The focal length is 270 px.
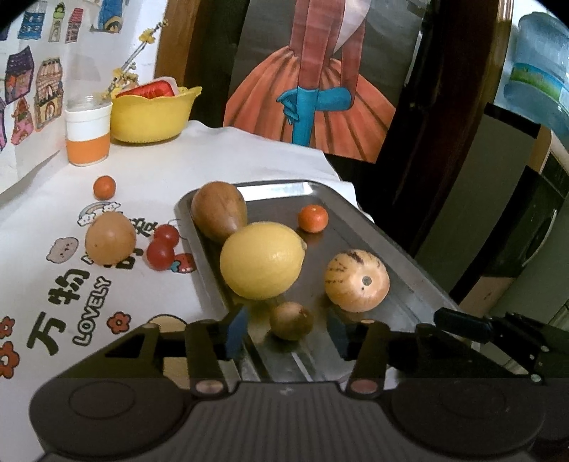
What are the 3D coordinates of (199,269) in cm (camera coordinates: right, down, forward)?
(-7.0, 1.8, 20.1)

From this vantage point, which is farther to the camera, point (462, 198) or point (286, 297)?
point (462, 198)

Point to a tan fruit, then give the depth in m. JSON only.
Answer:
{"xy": [110, 238], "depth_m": 0.175}

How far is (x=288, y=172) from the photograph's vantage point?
43.1 cm

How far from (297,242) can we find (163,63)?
0.58 m

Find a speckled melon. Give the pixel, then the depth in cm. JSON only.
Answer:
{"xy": [357, 280], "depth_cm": 18.9}

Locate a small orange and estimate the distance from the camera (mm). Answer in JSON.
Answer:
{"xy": [104, 187], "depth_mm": 249}

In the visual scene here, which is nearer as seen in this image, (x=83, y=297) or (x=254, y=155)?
(x=83, y=297)

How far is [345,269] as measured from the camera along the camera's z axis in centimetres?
19.0

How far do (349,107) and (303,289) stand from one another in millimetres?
816

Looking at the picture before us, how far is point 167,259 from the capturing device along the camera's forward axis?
0.20 meters

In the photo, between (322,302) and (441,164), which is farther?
(441,164)

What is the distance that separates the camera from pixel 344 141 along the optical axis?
89.6 cm

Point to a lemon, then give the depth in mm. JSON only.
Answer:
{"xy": [262, 260], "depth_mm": 175}

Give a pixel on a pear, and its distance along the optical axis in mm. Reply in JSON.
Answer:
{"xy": [218, 210], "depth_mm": 221}

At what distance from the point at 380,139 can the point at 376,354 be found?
100.1cm

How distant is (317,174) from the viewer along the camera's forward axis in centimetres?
46.4

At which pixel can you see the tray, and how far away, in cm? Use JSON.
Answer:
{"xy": [359, 227], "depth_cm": 30.5}

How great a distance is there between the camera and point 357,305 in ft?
0.63

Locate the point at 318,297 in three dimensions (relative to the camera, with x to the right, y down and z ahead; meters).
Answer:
(0.026, 0.042, 0.217)

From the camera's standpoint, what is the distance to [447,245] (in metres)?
0.75

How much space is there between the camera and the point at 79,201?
9.62 inches

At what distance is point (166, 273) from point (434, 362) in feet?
0.65
